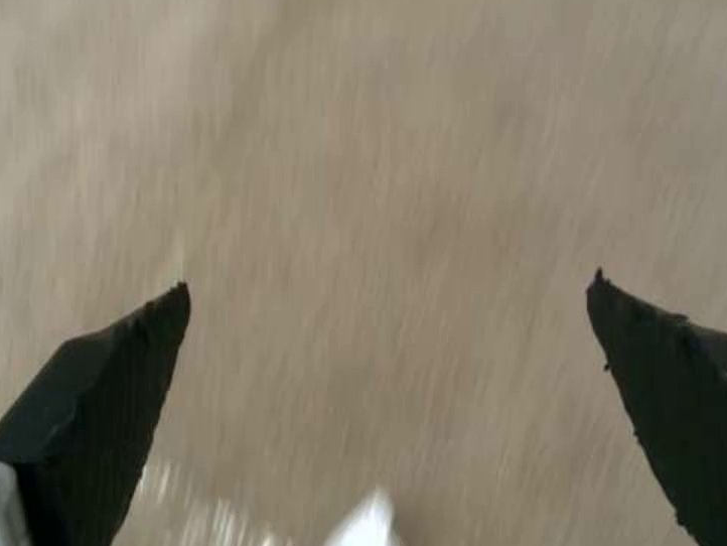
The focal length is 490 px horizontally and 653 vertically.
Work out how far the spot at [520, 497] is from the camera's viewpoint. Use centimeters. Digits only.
35.6
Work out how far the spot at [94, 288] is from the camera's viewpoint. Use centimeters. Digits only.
57.0
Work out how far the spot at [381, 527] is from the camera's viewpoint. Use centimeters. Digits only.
36.7
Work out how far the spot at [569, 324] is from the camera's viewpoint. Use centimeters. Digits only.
40.5
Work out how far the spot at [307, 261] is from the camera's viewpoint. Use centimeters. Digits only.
50.4
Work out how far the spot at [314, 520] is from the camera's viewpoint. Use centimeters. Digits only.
38.6
